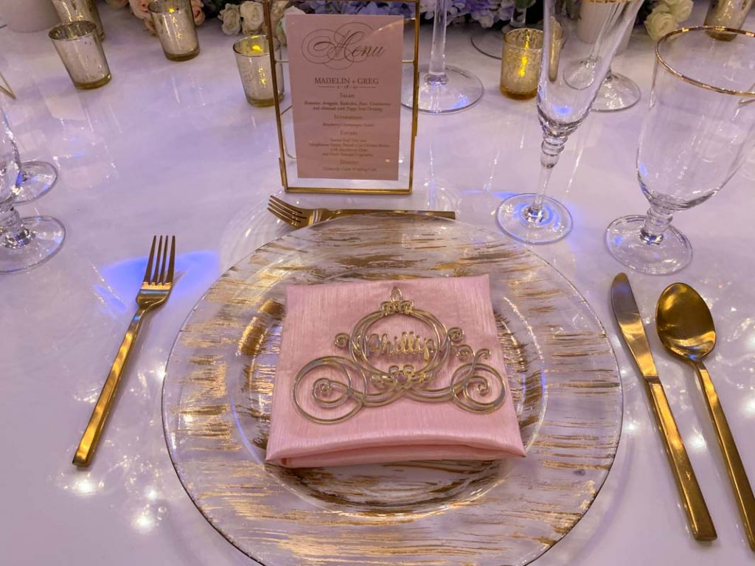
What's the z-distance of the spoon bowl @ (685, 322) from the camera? 583mm
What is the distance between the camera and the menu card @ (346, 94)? 633mm
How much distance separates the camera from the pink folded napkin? 488mm
